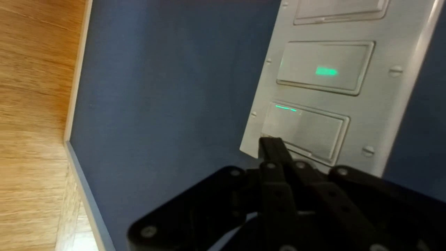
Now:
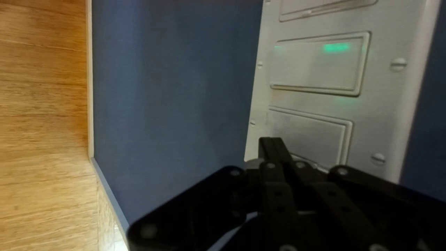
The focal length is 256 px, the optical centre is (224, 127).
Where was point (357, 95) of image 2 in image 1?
[356, 95]
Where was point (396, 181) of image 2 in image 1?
[381, 170]
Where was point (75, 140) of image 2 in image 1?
[52, 121]
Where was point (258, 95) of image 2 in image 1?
[263, 89]
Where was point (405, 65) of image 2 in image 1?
[401, 72]
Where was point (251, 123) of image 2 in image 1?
[252, 114]
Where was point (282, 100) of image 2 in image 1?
[286, 95]
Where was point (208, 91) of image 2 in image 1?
[211, 82]
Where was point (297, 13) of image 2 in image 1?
[311, 19]
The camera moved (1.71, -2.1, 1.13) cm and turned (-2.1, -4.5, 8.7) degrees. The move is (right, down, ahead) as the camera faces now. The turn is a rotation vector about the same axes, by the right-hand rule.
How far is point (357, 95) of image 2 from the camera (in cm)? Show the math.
Match in image 1: (356, 95)
Lens distortion: small
With the camera's turn undone = (356, 95) rotated by (2.1, 4.5, -8.7) degrees = (376, 62)
Parallax in y = 62 − 95 = -33 px
Pixels from centre = 62 − 127 = -65 px
Depth = (focal length × move down − pixels from centre × move ahead) ÷ parallax = (256 × (-2.1) − (-65) × 1.13) ÷ (-33) = (-537.6 − (-73.45)) ÷ (-33) = -464.15 ÷ (-33) = 14.1 cm
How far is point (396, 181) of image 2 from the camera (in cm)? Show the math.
Match in image 1: (381, 170)
Lens distortion: small
With the camera's turn undone = (381, 170) rotated by (2.1, 4.5, -8.7) degrees = (414, 136)
Parallax in y = 136 − 181 = -45 px
Pixels from centre = 136 − 127 = 9 px
Depth = (focal length × move down − pixels from centre × move ahead) ÷ parallax = (256 × (-2.1) − 9 × 1.13) ÷ (-45) = (-537.6 − 10.17) ÷ (-45) = -547.77 ÷ (-45) = 12.2 cm
